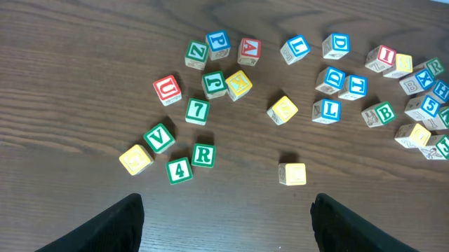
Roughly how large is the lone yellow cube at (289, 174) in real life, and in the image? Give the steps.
True size ≈ 3.9 cm
Endpoints: (278, 174), (306, 174)
Size in the image = 306 - 278 = 28 px
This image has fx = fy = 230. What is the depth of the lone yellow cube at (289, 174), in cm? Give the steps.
Distance from the camera = focal length * true size / size in the image = 230 * 3.9 / 28 = 32.0 cm
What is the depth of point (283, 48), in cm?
37.1
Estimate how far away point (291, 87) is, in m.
0.376
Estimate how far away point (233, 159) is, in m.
0.346
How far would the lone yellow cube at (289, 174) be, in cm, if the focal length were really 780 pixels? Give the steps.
Distance from the camera = focal length * true size / size in the image = 780 * 3.9 / 28 = 108.6 cm
